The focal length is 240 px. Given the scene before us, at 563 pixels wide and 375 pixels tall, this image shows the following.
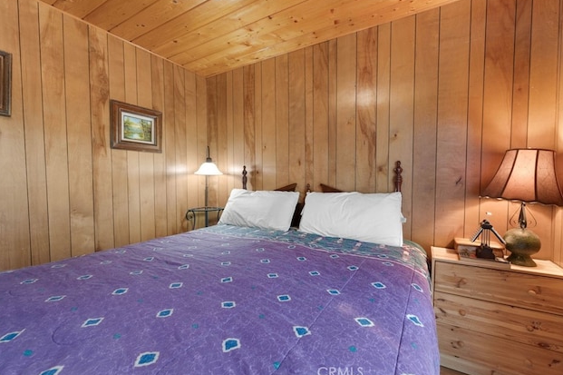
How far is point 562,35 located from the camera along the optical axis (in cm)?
141

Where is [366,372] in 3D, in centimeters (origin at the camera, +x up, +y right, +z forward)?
(-42, 19, 55)

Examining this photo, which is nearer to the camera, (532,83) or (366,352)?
(366,352)

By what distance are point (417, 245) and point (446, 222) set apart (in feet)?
0.95

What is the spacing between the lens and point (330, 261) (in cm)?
126

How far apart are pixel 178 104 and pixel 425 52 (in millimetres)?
2367

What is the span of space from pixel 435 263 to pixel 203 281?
4.46 feet

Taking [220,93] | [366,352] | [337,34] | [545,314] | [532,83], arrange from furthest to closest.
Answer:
[220,93] > [337,34] > [532,83] > [545,314] > [366,352]

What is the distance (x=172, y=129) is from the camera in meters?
2.59

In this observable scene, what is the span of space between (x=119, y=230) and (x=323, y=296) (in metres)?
2.06

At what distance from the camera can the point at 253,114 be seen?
261 centimetres

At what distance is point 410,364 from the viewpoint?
59 centimetres

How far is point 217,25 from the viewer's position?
1.95 meters

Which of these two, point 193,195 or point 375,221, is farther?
point 193,195

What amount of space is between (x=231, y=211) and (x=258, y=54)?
1575 millimetres

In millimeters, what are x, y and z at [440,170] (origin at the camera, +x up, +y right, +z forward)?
(126, 1163, 1772)

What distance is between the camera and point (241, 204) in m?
2.20

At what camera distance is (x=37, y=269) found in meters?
1.14

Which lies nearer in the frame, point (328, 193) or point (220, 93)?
point (328, 193)

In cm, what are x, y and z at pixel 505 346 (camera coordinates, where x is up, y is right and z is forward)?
(-86, 121, 131)

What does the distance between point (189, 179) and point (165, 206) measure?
0.42 metres

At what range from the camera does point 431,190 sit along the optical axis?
180 cm

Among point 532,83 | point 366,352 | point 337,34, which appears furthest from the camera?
point 337,34
